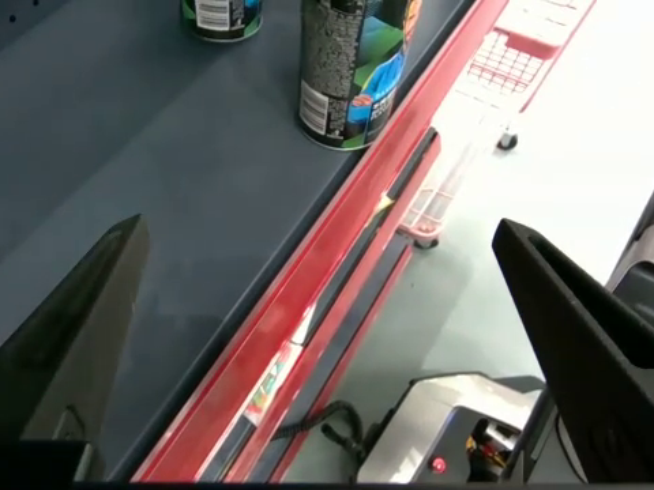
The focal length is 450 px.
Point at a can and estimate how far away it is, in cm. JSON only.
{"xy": [356, 31], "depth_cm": 23.4}
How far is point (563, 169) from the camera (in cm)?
149.5
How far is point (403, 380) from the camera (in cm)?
114.0
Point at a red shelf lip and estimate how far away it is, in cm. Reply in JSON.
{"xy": [190, 443], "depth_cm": 22.9}
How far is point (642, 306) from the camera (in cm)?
39.8
